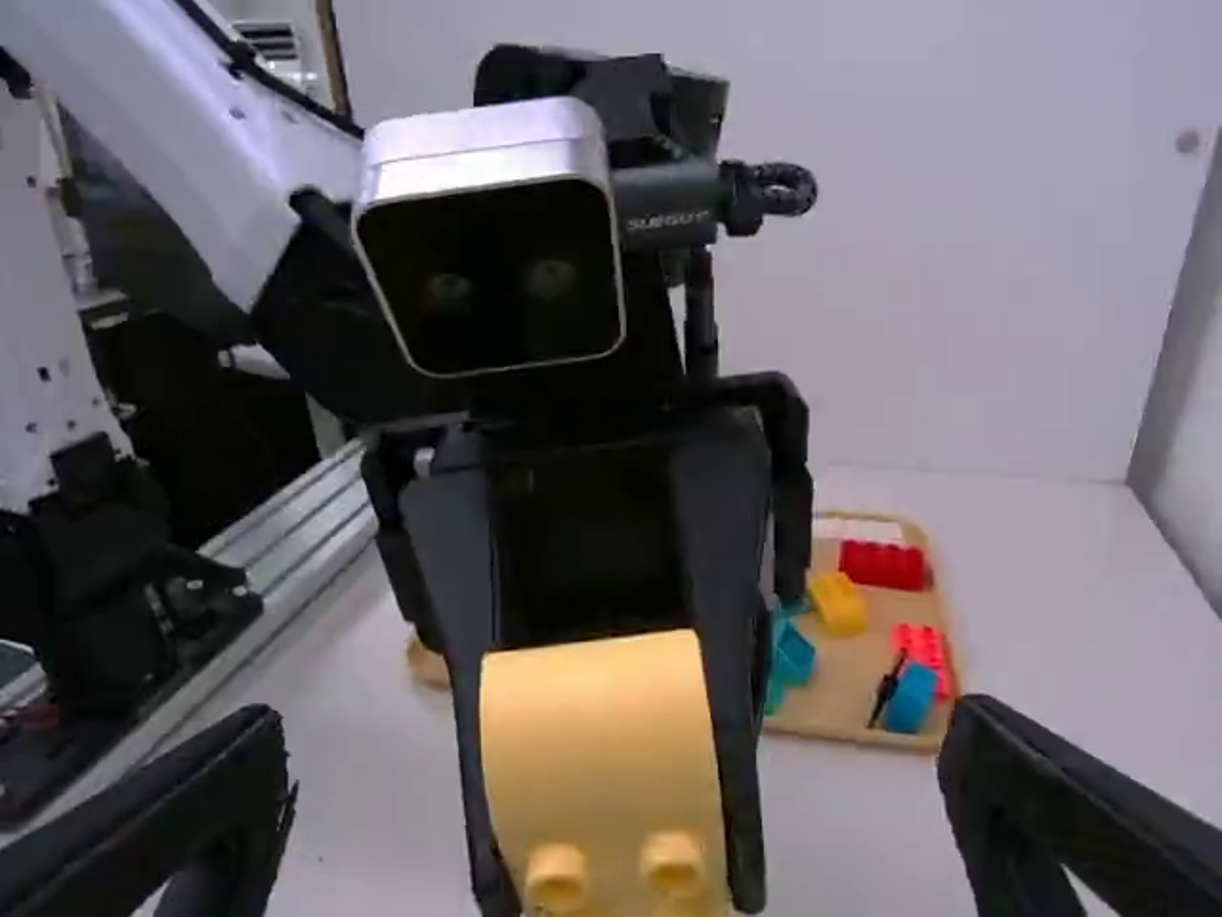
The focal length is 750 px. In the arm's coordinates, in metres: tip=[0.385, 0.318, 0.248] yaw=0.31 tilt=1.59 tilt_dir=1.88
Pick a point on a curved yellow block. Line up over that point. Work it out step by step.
Curved yellow block: at (598, 753)
Where the gripper would land: (621, 795)
Gap right in the picture: about -0.003 m
Gap up in the picture: about 0.003 m
Picture right, in the arm's axes = (cos(yaw), sin(yaw)) = (cos(0.31), sin(0.31)) = (0.952, 0.305)
Picture up, in the arm's axes = (-sin(yaw), cos(yaw)) = (-0.305, 0.952)
Move = gap right * picture right + gap up * picture up = -0.003 * (0.952, 0.305) + 0.003 * (-0.305, 0.952) = (-0.004, 0.002) m
Goal = tip + move = (0.385, 0.318) + (-0.004, 0.002) = (0.381, 0.320) m
Distance to move = sqrt((-0.004)^2 + 0.002^2) = 0.004 m
Lined up before moving (within 0.02 m)? 0.004 < 0.02, so yes
